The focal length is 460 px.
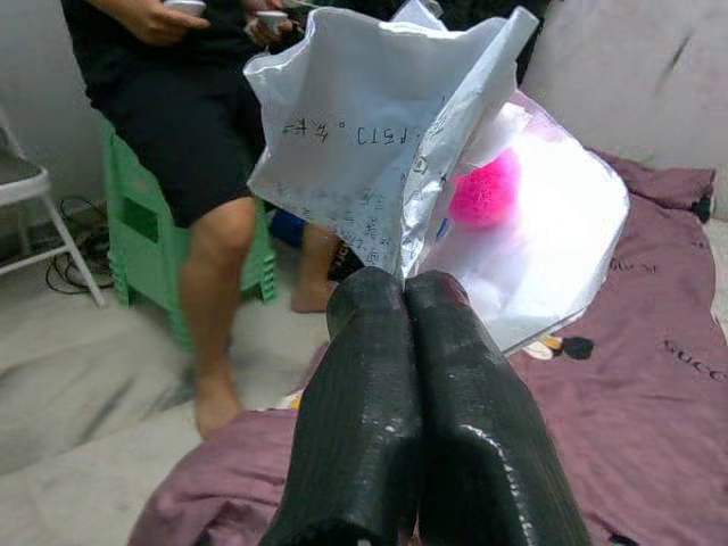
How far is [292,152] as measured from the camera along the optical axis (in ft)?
0.43

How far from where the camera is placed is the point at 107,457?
36.00 inches

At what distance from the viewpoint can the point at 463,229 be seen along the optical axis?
0.14 m

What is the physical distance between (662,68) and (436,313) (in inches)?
53.86

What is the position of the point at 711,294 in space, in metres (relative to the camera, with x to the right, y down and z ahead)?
(0.615, 0.041, 0.816)

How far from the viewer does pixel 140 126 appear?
0.84m

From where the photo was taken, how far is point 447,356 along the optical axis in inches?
2.63

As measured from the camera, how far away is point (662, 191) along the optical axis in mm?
1096

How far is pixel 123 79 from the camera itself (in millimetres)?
848

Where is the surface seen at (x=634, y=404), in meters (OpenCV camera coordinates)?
(0.332, 0.163, 0.567)

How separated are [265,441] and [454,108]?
0.39 metres

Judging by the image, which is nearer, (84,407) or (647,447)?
(647,447)

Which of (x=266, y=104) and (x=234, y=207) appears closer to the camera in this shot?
(x=266, y=104)

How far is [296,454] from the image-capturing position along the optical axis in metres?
0.06

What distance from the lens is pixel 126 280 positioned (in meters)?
1.21

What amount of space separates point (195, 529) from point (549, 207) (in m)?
0.38

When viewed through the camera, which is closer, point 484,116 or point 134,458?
point 484,116

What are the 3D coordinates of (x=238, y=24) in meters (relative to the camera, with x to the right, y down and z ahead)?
(-0.248, -0.492, 0.926)

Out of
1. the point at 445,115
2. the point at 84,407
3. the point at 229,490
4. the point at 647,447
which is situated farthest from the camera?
the point at 84,407

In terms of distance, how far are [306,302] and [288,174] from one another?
109.1 cm

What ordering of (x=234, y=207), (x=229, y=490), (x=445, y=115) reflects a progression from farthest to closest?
(x=234, y=207) > (x=229, y=490) > (x=445, y=115)

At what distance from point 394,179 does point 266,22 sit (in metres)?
0.95

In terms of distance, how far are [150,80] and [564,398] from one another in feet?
2.79
